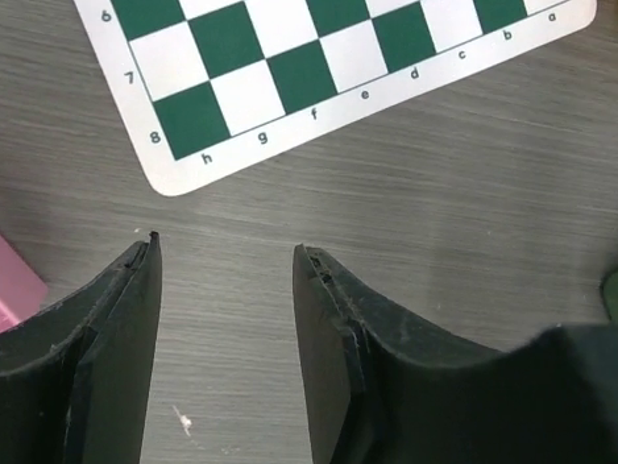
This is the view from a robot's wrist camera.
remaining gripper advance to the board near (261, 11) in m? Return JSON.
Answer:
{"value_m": 0.201}
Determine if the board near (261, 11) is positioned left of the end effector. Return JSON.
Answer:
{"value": false}
